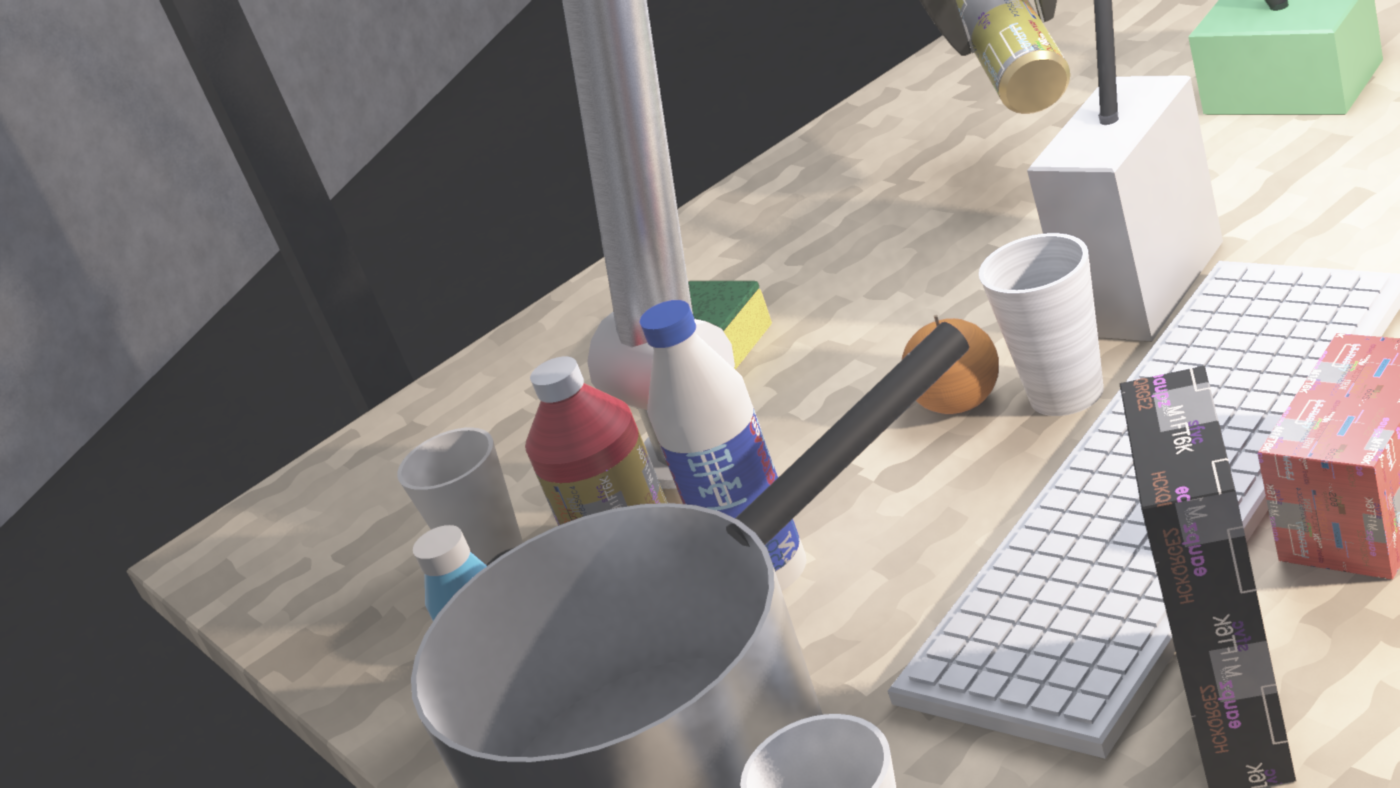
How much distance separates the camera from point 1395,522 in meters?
1.026

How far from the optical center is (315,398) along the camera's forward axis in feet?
12.085

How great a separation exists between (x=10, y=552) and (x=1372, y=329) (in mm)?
2896

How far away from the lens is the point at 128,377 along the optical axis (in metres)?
3.932

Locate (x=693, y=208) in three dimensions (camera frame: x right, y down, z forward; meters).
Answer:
(-0.006, -0.158, 1.666)

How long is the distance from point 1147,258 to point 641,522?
1.294ft

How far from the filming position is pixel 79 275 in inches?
150.59

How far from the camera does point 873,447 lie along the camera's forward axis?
4.215 ft

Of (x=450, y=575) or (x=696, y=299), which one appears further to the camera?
(x=696, y=299)

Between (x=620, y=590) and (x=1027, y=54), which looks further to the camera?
(x=1027, y=54)

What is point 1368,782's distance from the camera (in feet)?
3.036

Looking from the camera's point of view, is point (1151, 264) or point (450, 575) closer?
point (450, 575)

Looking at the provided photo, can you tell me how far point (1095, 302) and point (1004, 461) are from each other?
0.139m

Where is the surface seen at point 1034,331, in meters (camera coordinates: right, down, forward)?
(0.206, -0.039, 1.209)

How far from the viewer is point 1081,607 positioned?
41.93 inches

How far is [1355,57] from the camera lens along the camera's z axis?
1457 millimetres

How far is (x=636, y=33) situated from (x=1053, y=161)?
0.937 feet
